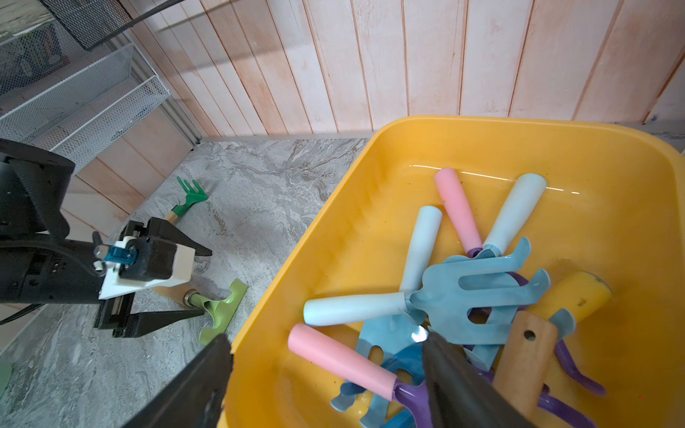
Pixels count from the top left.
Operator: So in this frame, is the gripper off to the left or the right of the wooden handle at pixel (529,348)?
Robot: Left
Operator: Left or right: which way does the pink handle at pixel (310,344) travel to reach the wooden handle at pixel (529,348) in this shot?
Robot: Right
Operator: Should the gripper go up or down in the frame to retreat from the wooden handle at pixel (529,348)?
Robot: Up
